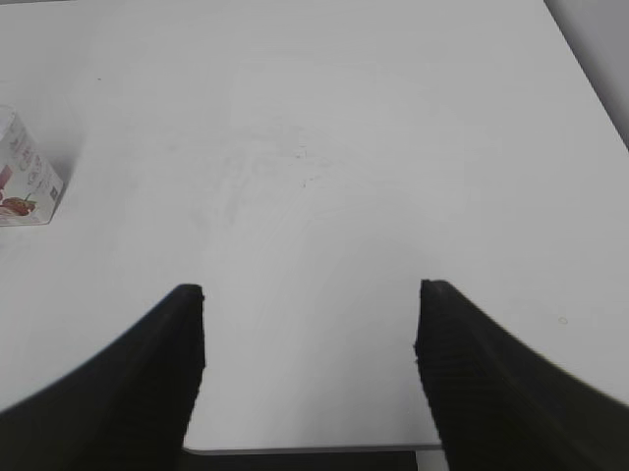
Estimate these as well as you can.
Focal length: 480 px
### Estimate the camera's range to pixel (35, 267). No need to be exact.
41cm

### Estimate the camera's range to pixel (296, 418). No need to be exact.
32cm

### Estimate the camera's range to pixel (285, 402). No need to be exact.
33cm

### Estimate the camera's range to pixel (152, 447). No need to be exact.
9cm

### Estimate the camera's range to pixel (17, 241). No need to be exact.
42cm

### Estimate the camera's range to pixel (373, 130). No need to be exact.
48cm

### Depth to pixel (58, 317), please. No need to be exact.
38cm

